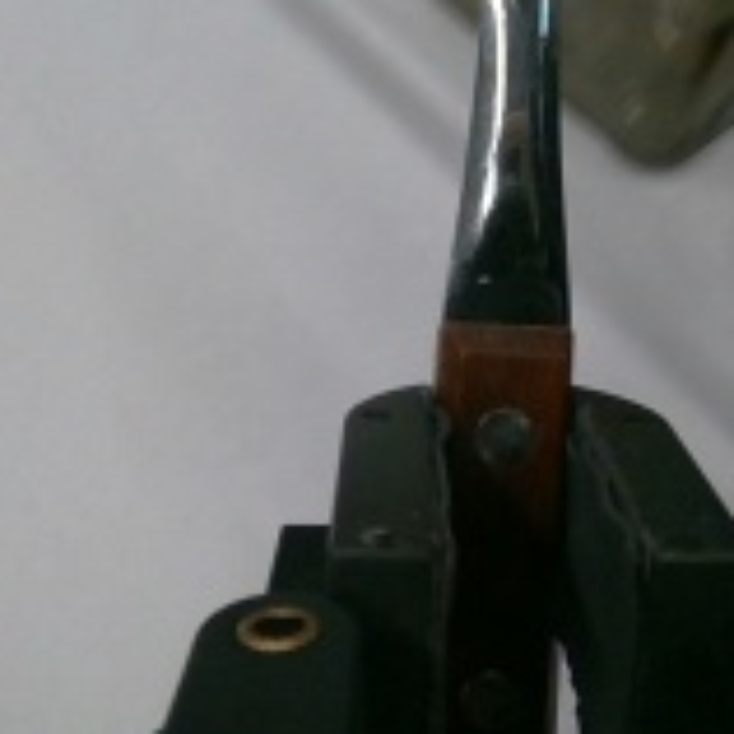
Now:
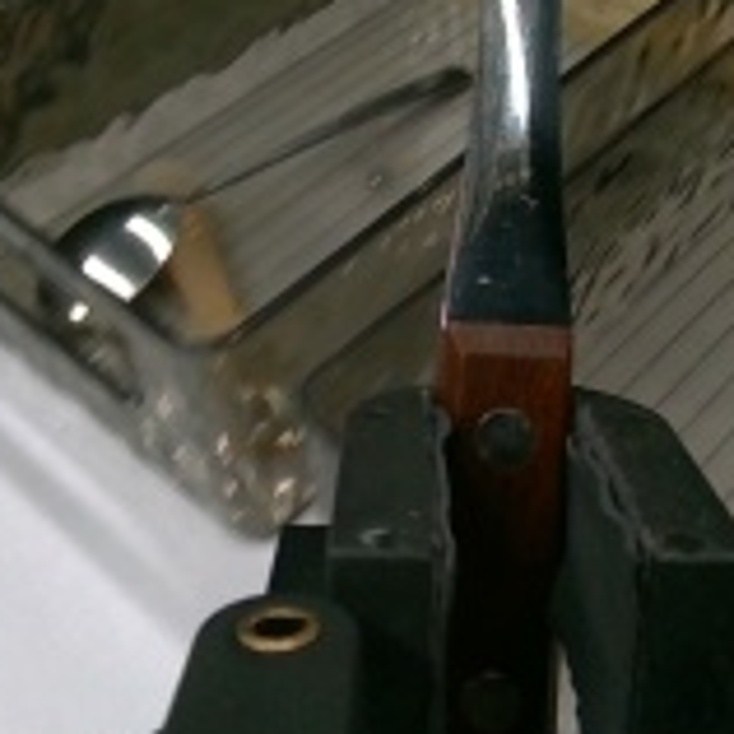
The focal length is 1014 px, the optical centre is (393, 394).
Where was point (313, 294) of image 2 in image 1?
out of view
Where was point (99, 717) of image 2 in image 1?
hidden
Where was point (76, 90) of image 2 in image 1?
out of view
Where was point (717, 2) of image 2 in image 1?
out of view
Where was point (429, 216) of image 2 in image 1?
out of view
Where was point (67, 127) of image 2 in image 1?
out of view
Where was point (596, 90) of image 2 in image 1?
out of view
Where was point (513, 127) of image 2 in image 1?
moved
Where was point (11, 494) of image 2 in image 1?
[347, 87]
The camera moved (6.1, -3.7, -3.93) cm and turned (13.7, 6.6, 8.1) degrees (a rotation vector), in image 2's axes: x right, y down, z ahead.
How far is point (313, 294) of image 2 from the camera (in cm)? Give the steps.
Match in image 1: out of view, so can't triangulate
Depth by eye ≈ 21.5 cm
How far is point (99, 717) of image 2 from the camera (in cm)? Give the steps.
Match in image 1: hidden, so can't triangulate
Depth by eye ≈ 23.3 cm
